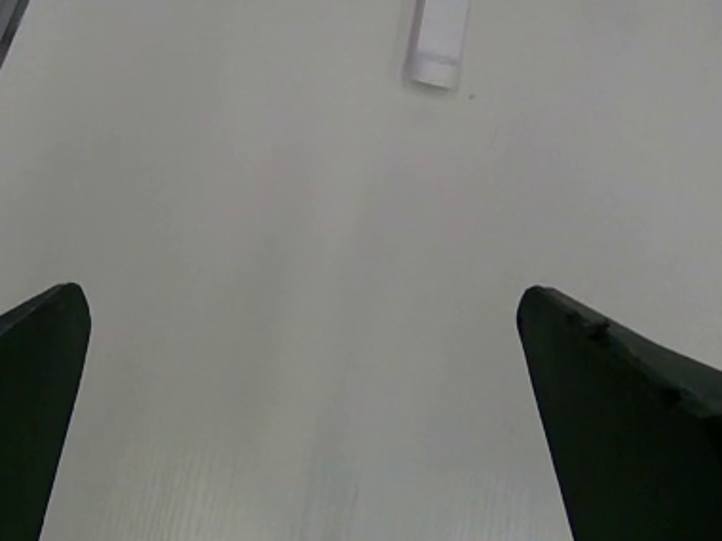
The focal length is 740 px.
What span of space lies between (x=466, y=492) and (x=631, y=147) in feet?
0.801

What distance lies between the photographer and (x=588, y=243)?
466 millimetres

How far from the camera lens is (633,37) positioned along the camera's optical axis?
51.2 centimetres

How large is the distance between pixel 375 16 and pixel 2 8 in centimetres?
26.9

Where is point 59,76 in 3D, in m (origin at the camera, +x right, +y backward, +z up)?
(-0.202, -0.477, 0.130)

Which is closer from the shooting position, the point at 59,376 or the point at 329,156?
the point at 59,376

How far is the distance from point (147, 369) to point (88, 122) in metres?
0.168

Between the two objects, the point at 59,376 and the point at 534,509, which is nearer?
the point at 59,376

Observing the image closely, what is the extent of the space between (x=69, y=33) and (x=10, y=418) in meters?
0.445

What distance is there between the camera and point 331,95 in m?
0.484

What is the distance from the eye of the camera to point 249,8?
500mm

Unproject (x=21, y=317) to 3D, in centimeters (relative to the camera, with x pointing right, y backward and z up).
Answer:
(-5.6, -11.9, -0.8)

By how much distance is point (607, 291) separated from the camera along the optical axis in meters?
0.458

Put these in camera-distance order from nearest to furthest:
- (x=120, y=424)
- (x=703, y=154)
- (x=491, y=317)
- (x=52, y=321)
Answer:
(x=52, y=321), (x=120, y=424), (x=491, y=317), (x=703, y=154)

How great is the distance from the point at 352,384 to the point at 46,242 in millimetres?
205

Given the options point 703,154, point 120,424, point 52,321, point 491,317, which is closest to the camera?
point 52,321

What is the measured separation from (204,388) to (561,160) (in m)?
0.265

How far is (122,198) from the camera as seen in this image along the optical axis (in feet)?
1.494

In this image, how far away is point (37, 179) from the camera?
455 millimetres

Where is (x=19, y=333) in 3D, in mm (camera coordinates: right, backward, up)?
(-53, -113, -10)

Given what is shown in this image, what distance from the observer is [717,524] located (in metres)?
0.085

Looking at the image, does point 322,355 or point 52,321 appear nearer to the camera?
point 52,321

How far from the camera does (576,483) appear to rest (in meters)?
0.127
